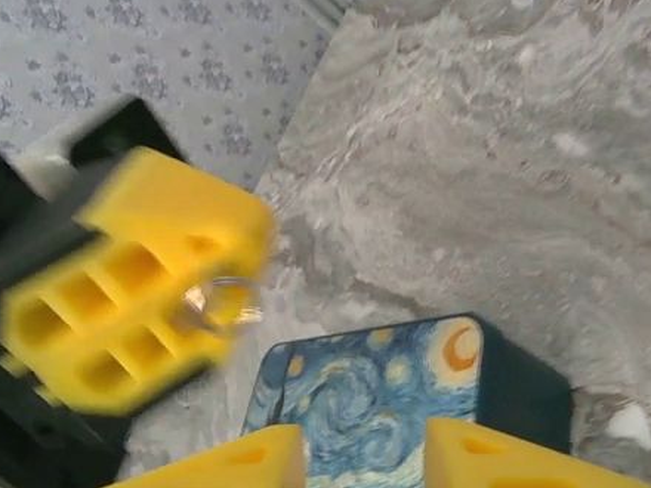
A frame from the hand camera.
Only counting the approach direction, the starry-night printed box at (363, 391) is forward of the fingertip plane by 0.155 meters.
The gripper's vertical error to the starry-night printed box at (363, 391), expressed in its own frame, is 0.122 meters down.
